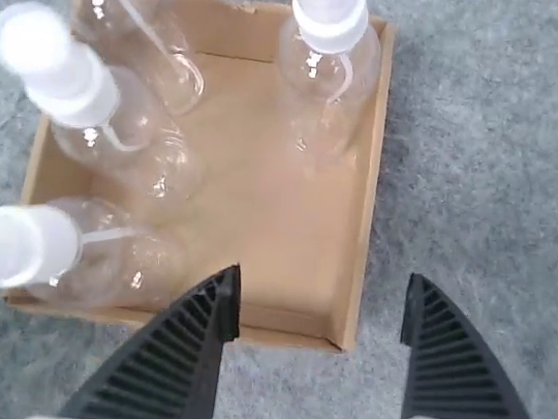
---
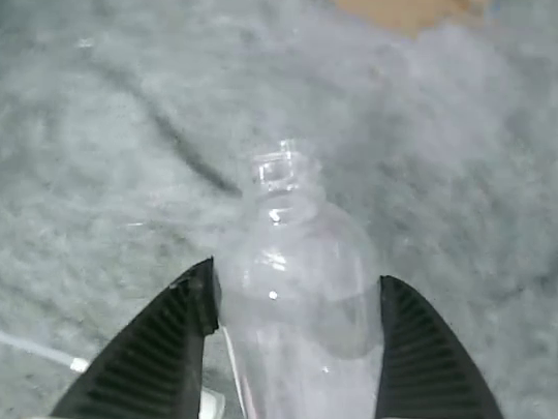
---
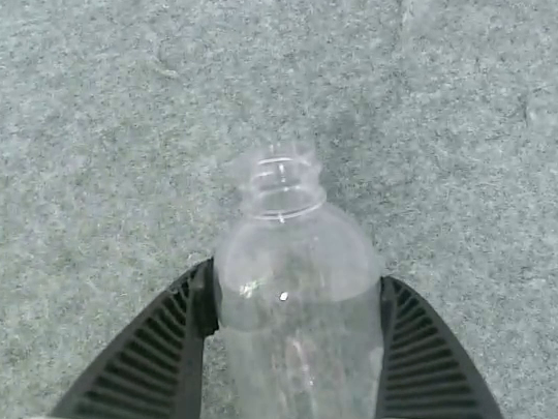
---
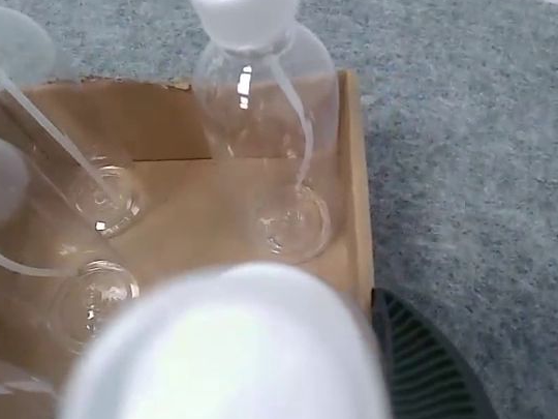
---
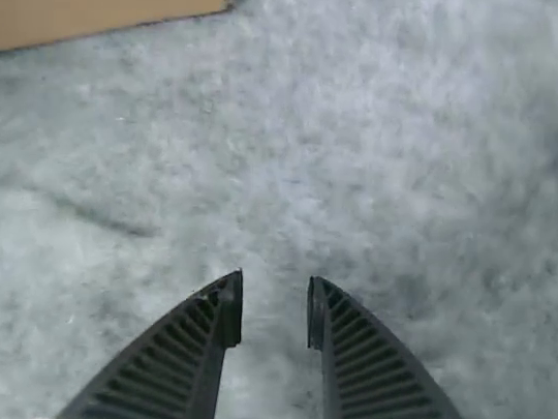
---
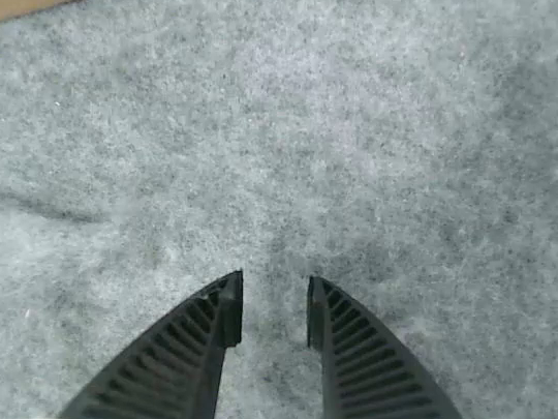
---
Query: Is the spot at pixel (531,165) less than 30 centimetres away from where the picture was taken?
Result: Yes.
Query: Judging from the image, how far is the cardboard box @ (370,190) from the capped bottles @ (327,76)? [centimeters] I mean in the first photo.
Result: ~6.7 centimetres.
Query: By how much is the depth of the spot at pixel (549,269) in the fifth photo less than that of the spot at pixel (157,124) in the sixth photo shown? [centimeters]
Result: 2.2 centimetres.
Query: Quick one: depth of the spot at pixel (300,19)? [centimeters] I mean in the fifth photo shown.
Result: ~15.8 centimetres.
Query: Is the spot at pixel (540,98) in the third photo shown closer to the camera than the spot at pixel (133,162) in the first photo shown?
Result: No.
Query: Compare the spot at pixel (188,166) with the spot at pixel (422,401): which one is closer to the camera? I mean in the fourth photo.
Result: The spot at pixel (422,401).
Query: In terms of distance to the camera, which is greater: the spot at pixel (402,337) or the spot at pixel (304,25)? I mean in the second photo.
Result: The spot at pixel (304,25).
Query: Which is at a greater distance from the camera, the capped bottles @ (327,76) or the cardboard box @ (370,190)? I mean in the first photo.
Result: The cardboard box.
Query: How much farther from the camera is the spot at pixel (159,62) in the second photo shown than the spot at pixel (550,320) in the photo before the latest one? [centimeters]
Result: 2.6 centimetres.
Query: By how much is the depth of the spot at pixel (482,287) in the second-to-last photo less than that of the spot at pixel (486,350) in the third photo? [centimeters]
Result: 6.5 centimetres.
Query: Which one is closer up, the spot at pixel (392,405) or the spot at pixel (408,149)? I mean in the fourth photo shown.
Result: The spot at pixel (392,405).
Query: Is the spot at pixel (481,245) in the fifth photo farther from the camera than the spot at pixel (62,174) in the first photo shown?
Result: No.
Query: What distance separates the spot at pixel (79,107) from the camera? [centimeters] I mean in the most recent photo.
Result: ~16.3 centimetres.
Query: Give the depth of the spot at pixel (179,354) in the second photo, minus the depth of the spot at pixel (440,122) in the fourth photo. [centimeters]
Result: -16.6 centimetres.
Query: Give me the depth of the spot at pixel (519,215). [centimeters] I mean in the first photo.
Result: ~26.6 centimetres.
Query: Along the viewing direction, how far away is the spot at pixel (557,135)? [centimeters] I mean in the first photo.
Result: ~27.5 centimetres.
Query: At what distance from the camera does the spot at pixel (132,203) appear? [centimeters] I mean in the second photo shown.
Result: ~17.4 centimetres.
